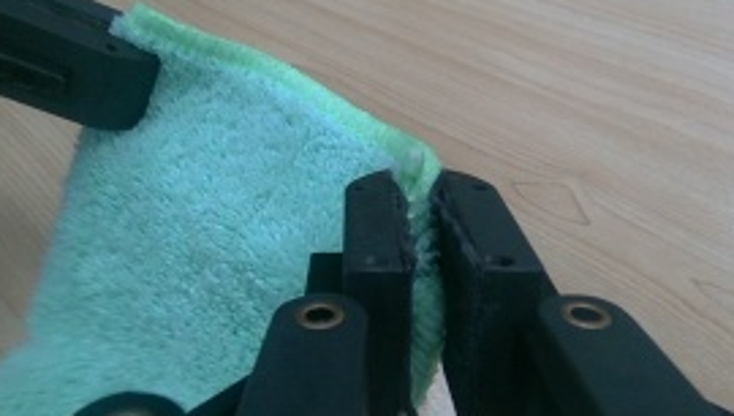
How far from the camera would you say the towel located at (x=210, y=229) is?
About 13.2 cm.
Okay, the surface at (x=558, y=58) versus the surface at (x=305, y=346): which one's closer to the camera?
The surface at (x=305, y=346).
Range to the surface at (x=33, y=101)?
About 14.4 cm.
